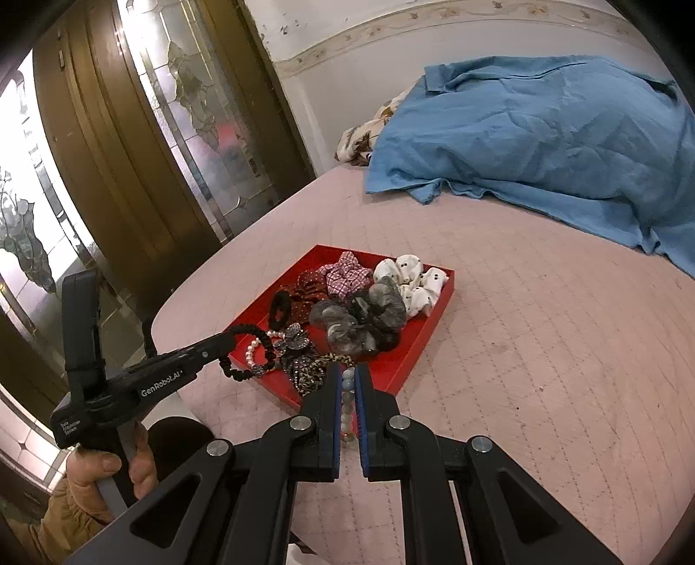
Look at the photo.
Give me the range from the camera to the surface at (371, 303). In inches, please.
11.9 inches
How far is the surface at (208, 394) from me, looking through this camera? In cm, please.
32.2 centimeters
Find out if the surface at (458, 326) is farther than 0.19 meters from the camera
yes
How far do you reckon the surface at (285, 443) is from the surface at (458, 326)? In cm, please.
27.4 centimeters
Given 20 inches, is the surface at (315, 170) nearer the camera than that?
no
